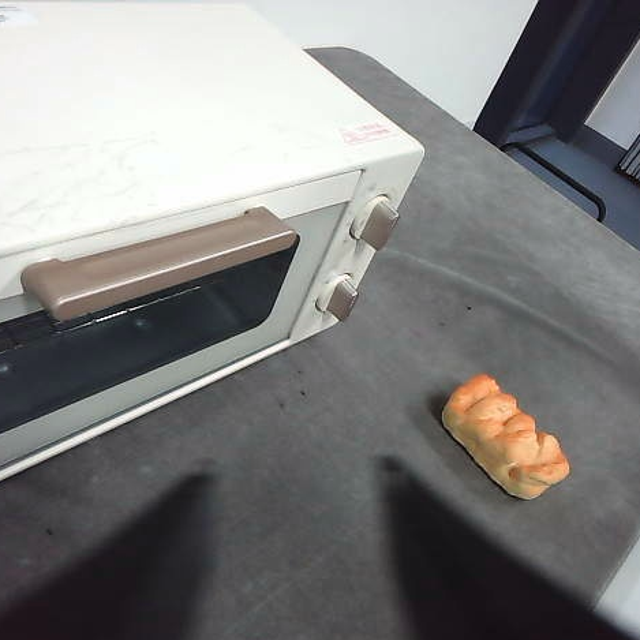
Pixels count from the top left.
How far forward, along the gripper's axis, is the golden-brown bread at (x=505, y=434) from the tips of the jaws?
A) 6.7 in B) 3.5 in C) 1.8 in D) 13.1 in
D

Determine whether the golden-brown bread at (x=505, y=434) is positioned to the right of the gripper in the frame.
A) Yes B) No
A

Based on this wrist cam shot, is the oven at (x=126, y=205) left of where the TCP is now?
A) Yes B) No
A

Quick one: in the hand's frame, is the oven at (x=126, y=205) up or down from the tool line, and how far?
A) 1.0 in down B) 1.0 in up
B

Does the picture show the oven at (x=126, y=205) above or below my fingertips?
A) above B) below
A

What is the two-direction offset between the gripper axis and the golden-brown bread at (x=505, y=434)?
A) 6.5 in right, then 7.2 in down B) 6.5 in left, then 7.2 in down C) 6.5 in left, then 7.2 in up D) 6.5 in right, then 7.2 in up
A

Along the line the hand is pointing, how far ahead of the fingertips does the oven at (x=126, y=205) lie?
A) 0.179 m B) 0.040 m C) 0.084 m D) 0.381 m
A

